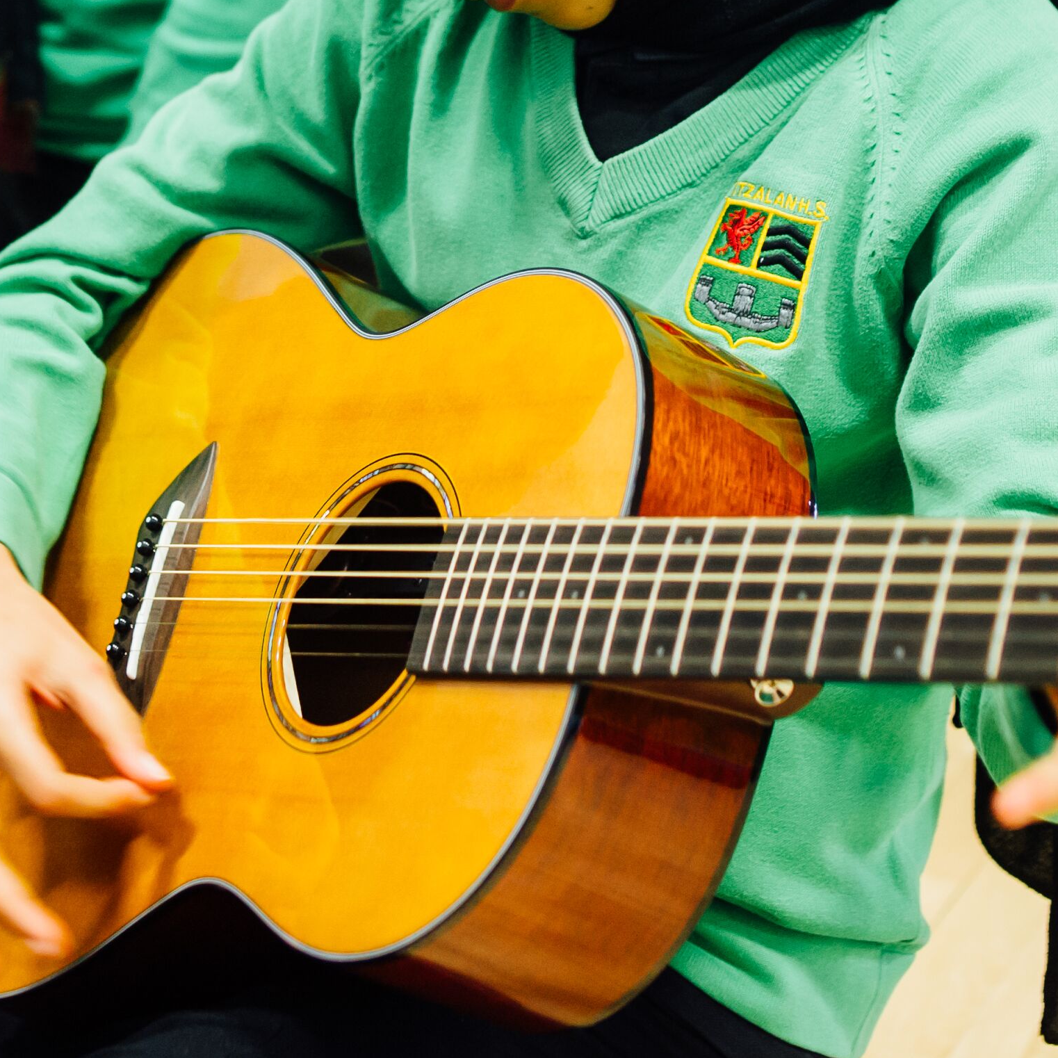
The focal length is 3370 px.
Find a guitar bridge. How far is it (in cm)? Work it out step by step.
Pixel: (158, 578)
Edge pixels: (126, 697), (212, 442)
Apparent size = sqrt((212 - 126)^2 + (697 - 442)^2) = 269 px
Real size ≈ 11.4 cm
Distance = focal length * real size / apparent size = 3370 * 11.4 / 269 = 142.8 cm
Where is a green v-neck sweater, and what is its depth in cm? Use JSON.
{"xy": [860, 338], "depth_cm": 128.9}
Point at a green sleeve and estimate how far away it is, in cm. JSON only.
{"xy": [1013, 291], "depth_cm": 121.3}
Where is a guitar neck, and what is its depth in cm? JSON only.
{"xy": [966, 599], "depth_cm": 108.8}
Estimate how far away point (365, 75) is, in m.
1.50
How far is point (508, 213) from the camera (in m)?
1.42
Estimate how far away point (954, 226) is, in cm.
124.3
